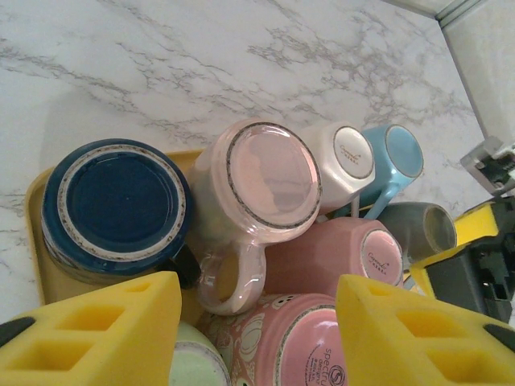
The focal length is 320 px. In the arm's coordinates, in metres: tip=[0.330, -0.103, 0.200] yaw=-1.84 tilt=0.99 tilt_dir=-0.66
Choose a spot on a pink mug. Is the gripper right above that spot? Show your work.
Pink mug: at (261, 181)
Where the gripper would land: (140, 301)
Offset right in the image ≈ 0.042 m
Offset up in the image ≈ 0.070 m
Image right, in the arm's axes = (cos(yaw), sin(yaw)) = (cos(-1.84), sin(-1.84)) = (-0.266, -0.964)
Image up, in the arm's axes = (-sin(yaw), cos(yaw)) = (0.964, -0.266)
Move = offset right × image right + offset up × image up = 0.042 × (-0.266, -0.964) + 0.070 × (0.964, -0.266) = (0.056, -0.059) m
Target = tip + move = (0.330, -0.103) + (0.056, -0.059) = (0.386, -0.162) m
Length of the move = √(0.056² + (-0.059)²) = 0.081 m
Lined up (within 0.02 m)? 0.081 ≥ 0.02, so no
